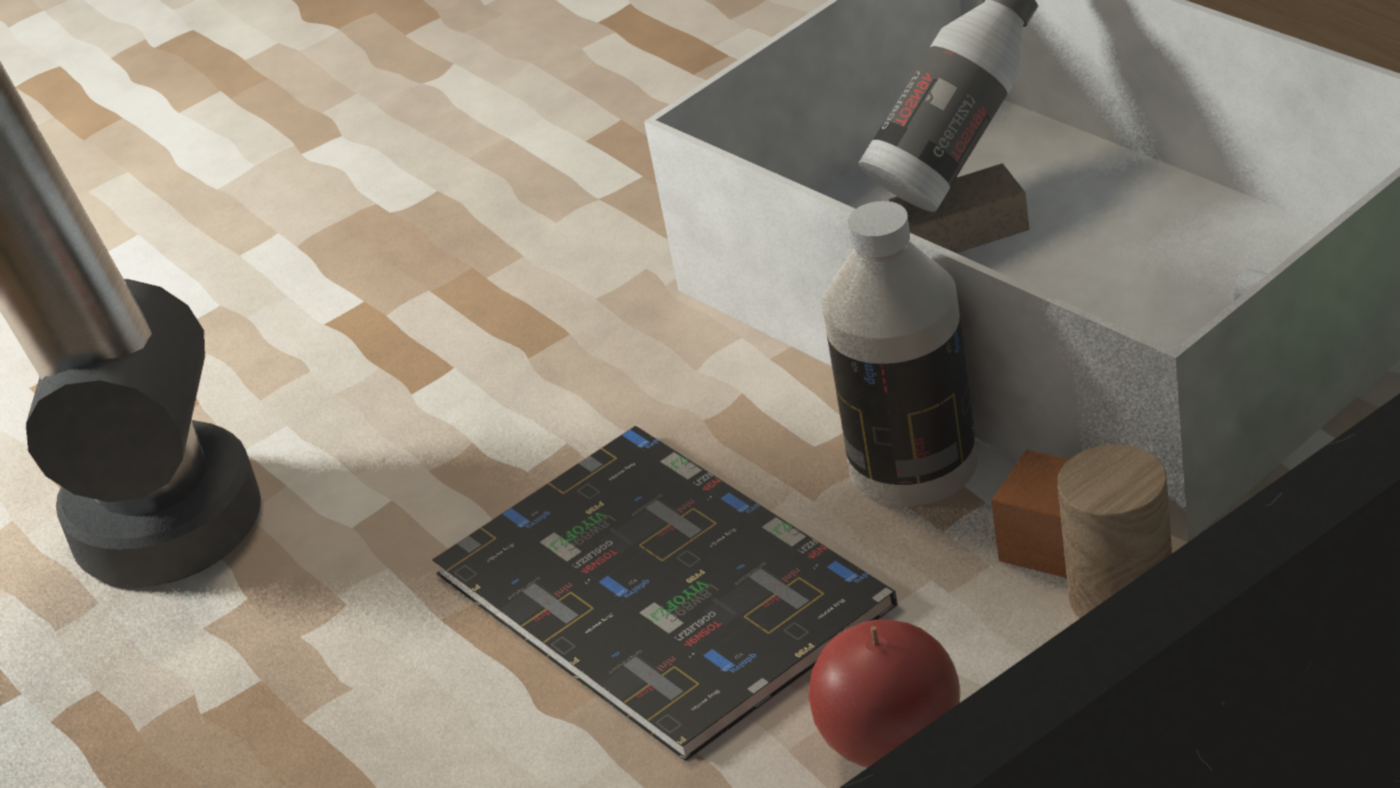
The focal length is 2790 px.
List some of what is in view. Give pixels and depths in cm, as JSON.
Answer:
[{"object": "book", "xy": [663, 589], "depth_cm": 143.6}, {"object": "bottle", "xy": [899, 365], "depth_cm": 141.4}]

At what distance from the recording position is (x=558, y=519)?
1493 millimetres

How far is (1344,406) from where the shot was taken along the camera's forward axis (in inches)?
58.21

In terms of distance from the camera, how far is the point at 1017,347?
56.47 inches

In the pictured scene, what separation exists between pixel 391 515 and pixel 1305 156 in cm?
55.3

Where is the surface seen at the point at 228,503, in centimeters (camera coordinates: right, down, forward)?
(-25.6, 5.9, 151.5)

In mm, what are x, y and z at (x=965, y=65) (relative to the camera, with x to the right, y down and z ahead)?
(151, -187, 1590)

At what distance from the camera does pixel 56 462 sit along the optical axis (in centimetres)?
147.3

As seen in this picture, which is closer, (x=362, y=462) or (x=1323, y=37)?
(x=362, y=462)

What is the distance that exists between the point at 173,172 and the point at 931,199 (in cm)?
54.7

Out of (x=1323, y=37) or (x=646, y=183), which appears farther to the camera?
(x=1323, y=37)

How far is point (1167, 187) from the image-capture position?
165.4cm

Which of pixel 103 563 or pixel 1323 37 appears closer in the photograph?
pixel 103 563

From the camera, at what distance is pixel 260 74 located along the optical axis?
193.3cm

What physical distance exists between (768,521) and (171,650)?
32.3 cm

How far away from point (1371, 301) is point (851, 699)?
0.38 metres

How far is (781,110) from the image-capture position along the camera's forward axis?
165.5cm

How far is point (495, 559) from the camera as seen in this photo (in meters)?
1.48
